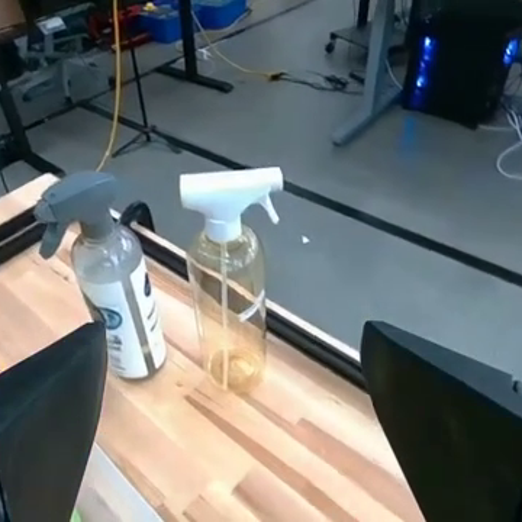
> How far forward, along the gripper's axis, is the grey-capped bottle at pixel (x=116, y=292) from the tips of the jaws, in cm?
Roughly 33.3 centimeters.
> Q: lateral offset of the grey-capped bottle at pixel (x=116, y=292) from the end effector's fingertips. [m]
That's 0.088 meters left.
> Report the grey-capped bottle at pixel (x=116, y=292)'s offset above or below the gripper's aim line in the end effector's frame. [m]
It's 0.136 meters down.
